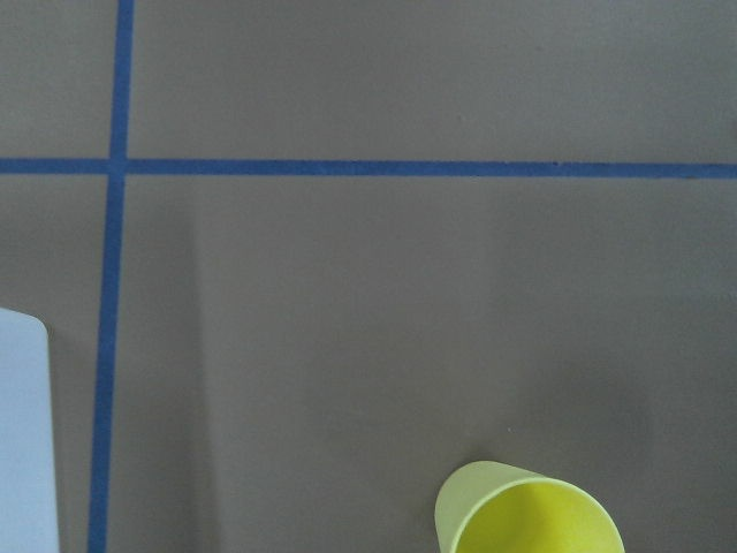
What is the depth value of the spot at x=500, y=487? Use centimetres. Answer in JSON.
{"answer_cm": 24.6}
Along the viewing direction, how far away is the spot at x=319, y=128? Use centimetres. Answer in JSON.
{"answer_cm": 29.9}
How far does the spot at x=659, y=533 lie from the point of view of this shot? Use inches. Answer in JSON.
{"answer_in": 11.9}
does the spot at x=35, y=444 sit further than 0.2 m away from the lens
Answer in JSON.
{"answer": true}
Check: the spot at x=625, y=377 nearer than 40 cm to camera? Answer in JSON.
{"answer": true}
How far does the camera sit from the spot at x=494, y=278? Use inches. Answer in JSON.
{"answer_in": 11.9}
